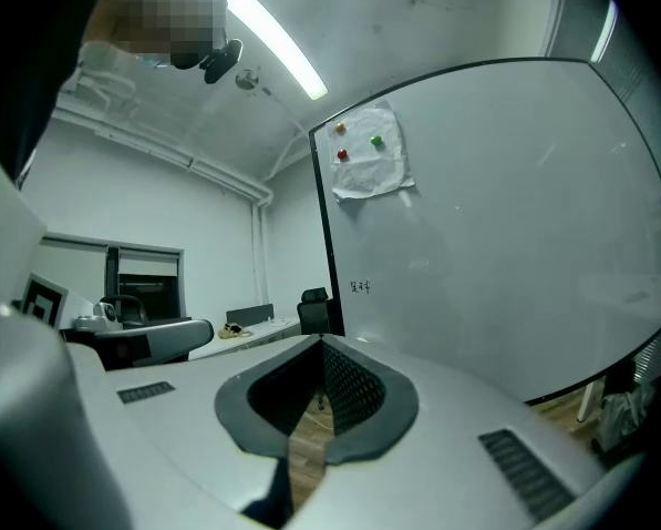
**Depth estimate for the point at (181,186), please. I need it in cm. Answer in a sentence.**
In this image, the depth of the point at (181,186) is roughly 160.9 cm.

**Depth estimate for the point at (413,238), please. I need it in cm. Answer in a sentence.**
In this image, the depth of the point at (413,238) is roughly 33.7 cm.

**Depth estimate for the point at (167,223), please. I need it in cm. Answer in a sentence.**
In this image, the depth of the point at (167,223) is roughly 146.2 cm.

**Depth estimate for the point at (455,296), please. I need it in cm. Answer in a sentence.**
In this image, the depth of the point at (455,296) is roughly 29.3 cm.

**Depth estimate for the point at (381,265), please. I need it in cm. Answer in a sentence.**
In this image, the depth of the point at (381,265) is roughly 37.3 cm.

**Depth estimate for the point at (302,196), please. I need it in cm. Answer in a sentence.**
In this image, the depth of the point at (302,196) is roughly 259.0 cm.

